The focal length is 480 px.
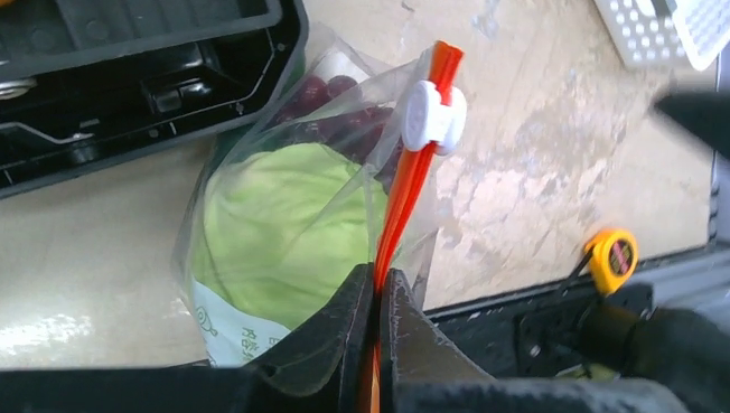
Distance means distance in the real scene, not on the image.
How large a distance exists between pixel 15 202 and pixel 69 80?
0.089 m

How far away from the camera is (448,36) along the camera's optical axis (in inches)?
15.76

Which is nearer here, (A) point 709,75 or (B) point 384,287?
(B) point 384,287

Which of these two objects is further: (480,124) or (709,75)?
(709,75)

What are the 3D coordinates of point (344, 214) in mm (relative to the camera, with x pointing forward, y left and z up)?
(181, 7, -3)

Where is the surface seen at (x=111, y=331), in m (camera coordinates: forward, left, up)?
(0.328, 0.164, -0.081)

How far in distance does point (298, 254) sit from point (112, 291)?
205mm

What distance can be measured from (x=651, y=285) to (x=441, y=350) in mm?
553

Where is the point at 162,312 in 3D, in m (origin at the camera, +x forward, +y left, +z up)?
(0.339, 0.136, -0.072)

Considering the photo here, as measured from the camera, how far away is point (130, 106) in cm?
27.1

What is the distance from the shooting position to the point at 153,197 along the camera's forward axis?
12.89 inches

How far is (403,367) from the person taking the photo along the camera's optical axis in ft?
0.256

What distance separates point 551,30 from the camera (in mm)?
444

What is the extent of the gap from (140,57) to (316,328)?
0.236 m

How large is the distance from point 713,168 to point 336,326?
0.678 metres

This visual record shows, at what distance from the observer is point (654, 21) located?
0.418 m

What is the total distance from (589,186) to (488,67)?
17.4 cm

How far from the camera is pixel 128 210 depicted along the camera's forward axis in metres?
0.323

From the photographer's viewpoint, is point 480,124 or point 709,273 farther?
point 709,273

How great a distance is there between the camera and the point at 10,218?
0.299 m

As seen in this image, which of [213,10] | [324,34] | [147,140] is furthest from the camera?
[324,34]

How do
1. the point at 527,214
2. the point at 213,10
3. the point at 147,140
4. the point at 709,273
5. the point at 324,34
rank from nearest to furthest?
the point at 213,10
the point at 147,140
the point at 324,34
the point at 527,214
the point at 709,273

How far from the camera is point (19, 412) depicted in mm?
36
